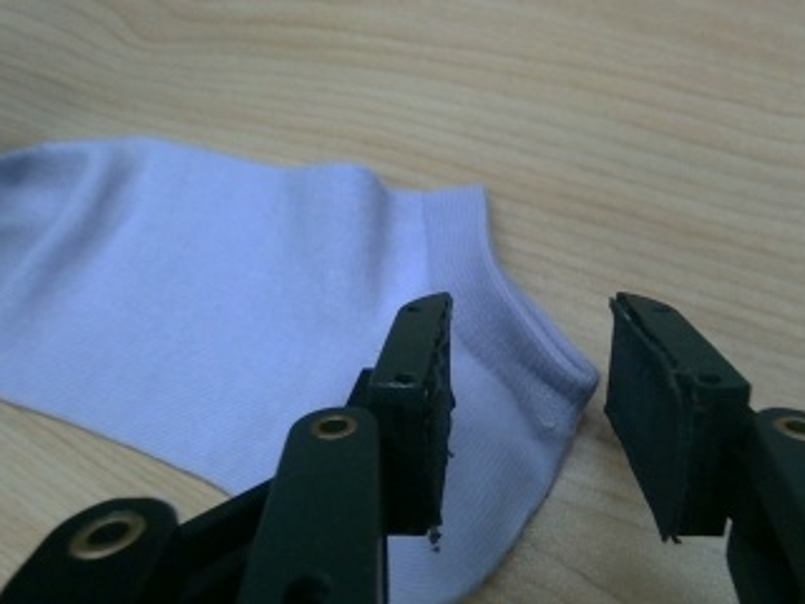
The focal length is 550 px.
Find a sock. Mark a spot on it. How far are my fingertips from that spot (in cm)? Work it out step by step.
Where the fingertips would meet: at (527, 333), depth ≈ 11.2 cm
Sock: at (205, 303), depth ≈ 13.8 cm
Forward = object depth - fingertip depth = 13.8 - 11.2 = 2.6 cm
Right of the fingertips ≈ -8.0 cm
Down from the fingertips ≈ -0.6 cm
Distance = sqrt(forward^2 + right^2 + down^2) = sqrt(2.6^2 + (-8.0)^2 + (-0.6)^2) = 8.4 cm
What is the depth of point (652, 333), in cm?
8.2
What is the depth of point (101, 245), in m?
0.149
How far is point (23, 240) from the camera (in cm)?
15.1
